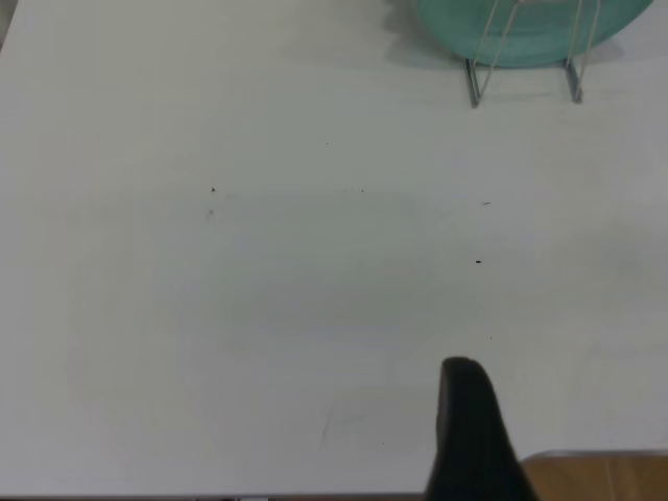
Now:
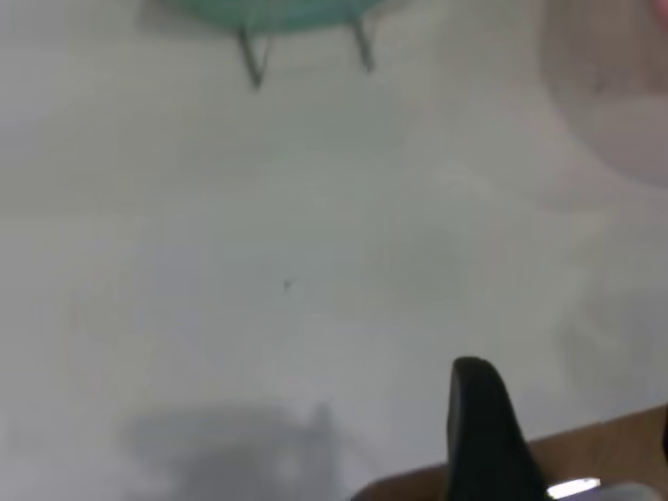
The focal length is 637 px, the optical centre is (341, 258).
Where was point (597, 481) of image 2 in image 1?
out of view
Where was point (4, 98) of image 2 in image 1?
[278, 97]
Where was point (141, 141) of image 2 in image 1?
[373, 136]
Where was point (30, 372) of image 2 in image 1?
[257, 290]
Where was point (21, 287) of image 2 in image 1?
[263, 227]
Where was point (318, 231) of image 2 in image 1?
[514, 221]
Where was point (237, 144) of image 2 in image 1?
[451, 147]
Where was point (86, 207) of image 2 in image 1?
[322, 177]
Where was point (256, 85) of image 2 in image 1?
[474, 106]
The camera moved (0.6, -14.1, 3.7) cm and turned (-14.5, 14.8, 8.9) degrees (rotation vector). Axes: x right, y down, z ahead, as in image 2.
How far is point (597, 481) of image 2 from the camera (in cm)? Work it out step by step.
In image 1: out of view, so can't triangulate
Depth by eye ≈ 42.1 cm
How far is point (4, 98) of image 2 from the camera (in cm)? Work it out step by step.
In image 1: (278, 97)
Lens distortion: small
Corrected for the turn = (278, 97) rotated by (14.5, -14.8, -8.9) degrees = (43, -81)
Parallax in y = -81 − 98 = -179 px
Pixels from centre = -81 − 258 = -339 px
Depth = (focal length × move down − pixels from centre × move ahead) / parallax = (637 × (-14.1) − (-339) × 3.7) / (-179) = (-8981.7 − (-1254.3)) / (-179) = -7727.4 / (-179) = 43.2 cm
